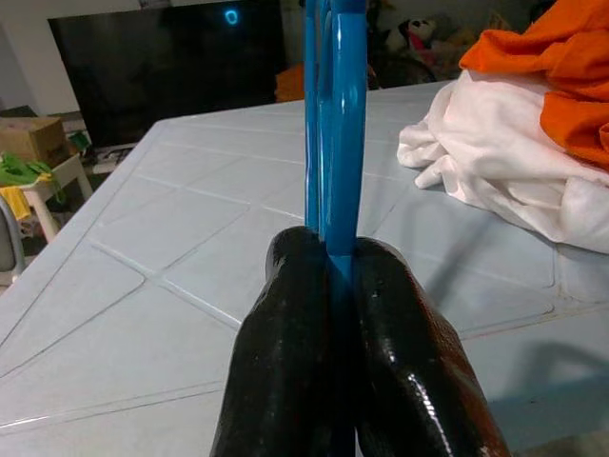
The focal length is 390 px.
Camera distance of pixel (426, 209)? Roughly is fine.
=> 11 inches.
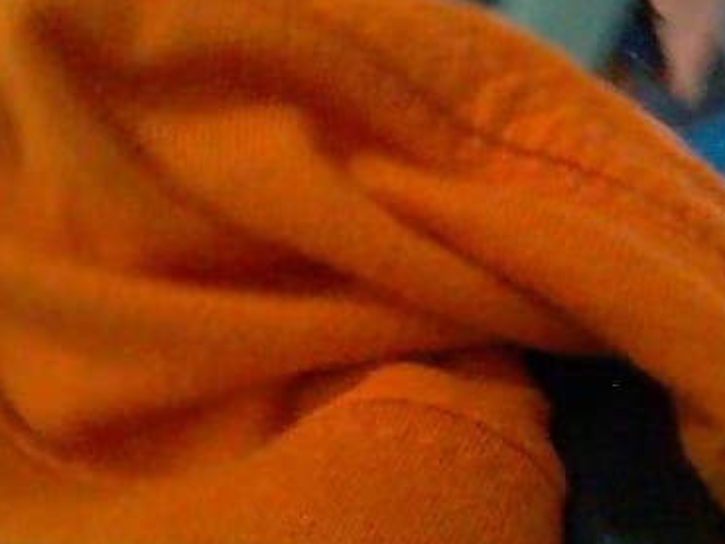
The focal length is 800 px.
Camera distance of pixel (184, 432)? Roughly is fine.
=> 3 inches.
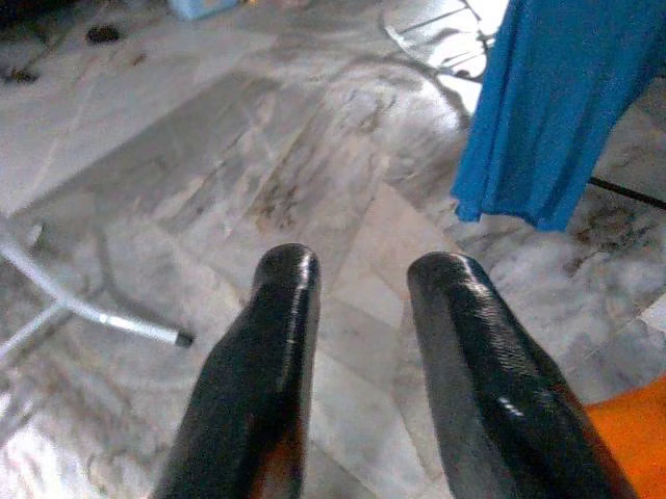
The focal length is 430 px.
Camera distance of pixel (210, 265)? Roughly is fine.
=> 39 inches.
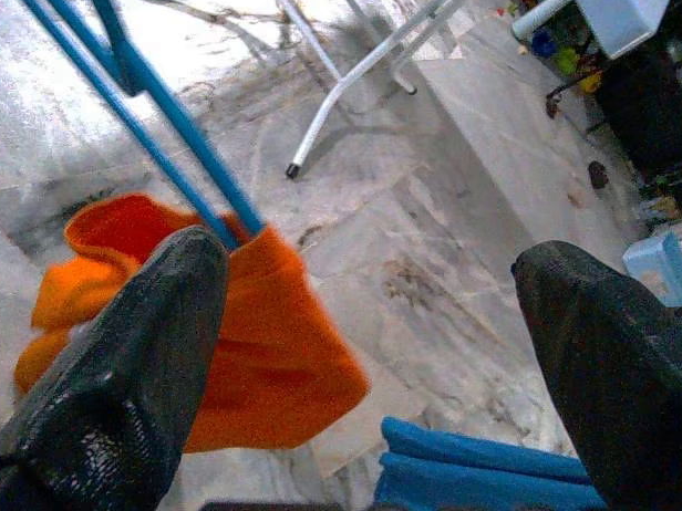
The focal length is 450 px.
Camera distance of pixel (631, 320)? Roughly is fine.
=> 3 inches.
